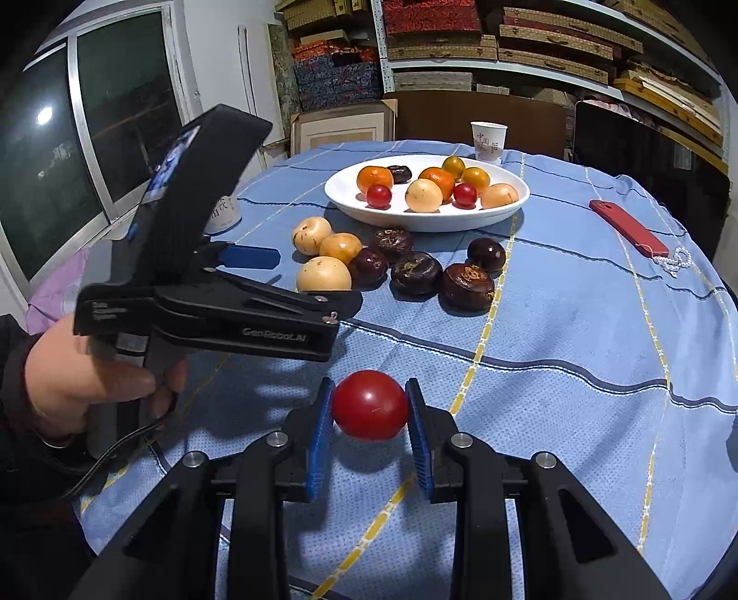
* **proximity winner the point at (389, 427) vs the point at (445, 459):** point at (445, 459)
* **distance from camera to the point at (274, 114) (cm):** 128.9
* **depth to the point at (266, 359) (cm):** 19.0
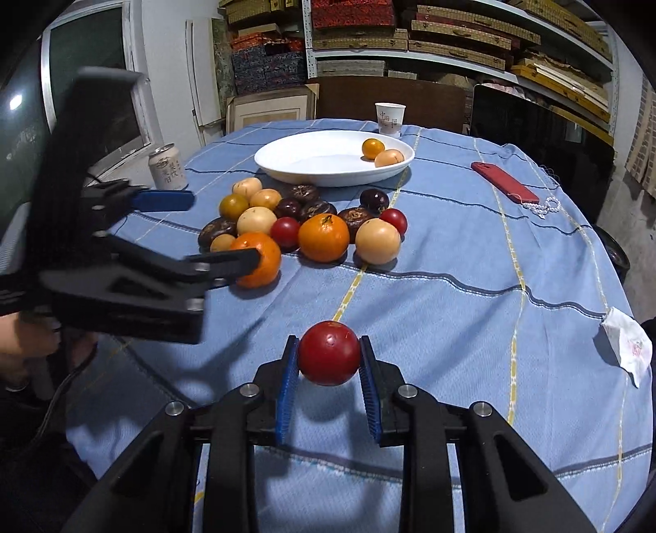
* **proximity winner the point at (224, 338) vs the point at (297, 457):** point at (297, 457)
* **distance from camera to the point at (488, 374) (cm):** 14.0
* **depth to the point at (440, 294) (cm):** 19.4
